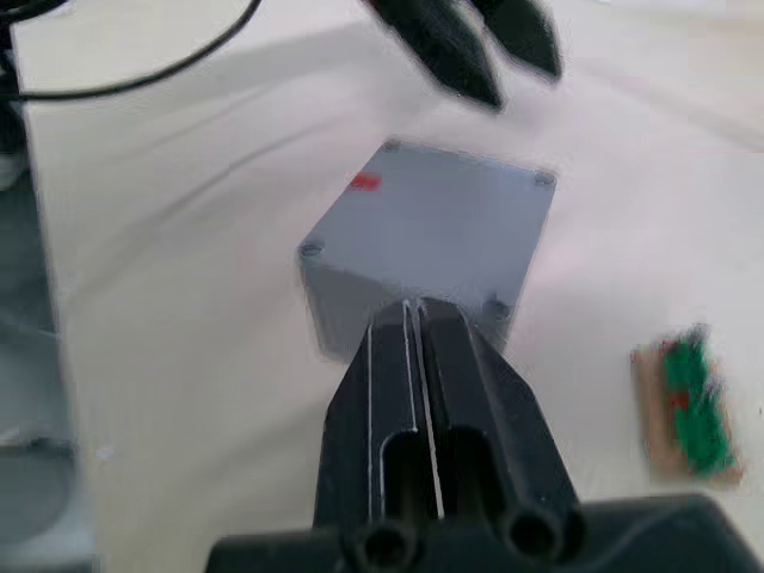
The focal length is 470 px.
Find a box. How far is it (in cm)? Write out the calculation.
Position in the image: (429, 239)
Edges: (309, 233), (521, 284)
Apparent size = √((521 - 309)² + (284 - 233)²) = 218 px
Physical size ≈ 6.3 cm
Distance = focal length × physical size / apparent size = 470 × 6.3 / 218 = 13.6 cm
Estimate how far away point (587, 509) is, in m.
0.050
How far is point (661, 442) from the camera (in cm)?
15.0
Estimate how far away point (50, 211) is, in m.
0.229
